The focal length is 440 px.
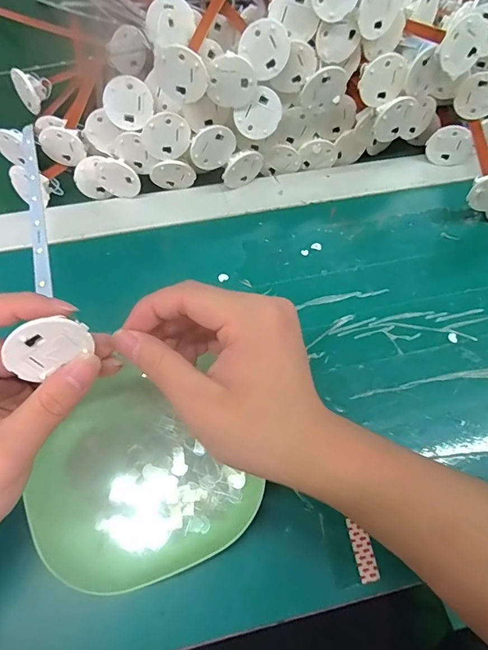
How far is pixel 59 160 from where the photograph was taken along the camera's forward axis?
1.285ft

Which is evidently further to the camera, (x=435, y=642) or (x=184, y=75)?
(x=435, y=642)

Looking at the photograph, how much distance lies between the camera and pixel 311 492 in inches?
8.21

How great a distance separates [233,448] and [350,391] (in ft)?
0.490

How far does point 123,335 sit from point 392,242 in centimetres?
26.2

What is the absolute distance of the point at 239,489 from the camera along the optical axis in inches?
11.22

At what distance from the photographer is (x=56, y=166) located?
39.5 cm

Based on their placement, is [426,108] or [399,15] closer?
[399,15]

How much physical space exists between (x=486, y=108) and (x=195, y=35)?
0.257 m

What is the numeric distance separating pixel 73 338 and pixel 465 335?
292 millimetres

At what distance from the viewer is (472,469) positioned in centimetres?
31.0

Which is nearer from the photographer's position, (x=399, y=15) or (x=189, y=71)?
(x=189, y=71)

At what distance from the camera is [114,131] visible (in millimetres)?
362

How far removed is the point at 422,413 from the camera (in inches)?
12.62

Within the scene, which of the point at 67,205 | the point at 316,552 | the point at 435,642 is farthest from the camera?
the point at 435,642

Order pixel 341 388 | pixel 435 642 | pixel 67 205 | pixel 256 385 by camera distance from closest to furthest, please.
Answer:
1. pixel 256 385
2. pixel 341 388
3. pixel 67 205
4. pixel 435 642

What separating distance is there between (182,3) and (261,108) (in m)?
0.098

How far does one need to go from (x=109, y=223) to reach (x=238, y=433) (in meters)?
0.250

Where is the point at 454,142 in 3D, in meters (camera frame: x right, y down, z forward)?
(0.192, -0.166, 0.400)

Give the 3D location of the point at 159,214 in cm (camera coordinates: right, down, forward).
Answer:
(-7.4, -9.7, 38.7)

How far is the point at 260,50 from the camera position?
0.321 metres

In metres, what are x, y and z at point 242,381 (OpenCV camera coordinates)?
(-0.001, 0.026, 0.202)

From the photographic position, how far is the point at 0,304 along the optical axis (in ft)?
0.649
